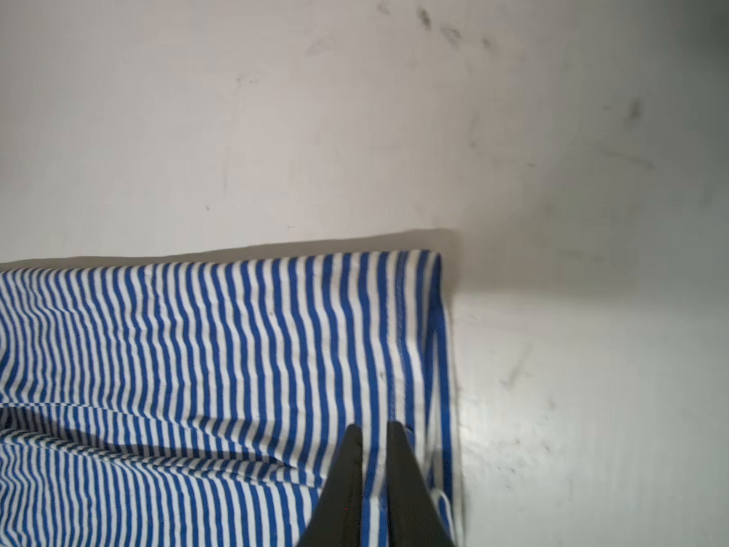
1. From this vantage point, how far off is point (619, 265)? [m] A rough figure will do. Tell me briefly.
Approximately 0.13m.
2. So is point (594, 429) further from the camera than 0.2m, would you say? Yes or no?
No.
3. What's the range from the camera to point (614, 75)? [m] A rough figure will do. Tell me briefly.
0.12m or so.
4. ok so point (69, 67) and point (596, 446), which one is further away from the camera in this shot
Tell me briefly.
I think point (69, 67).
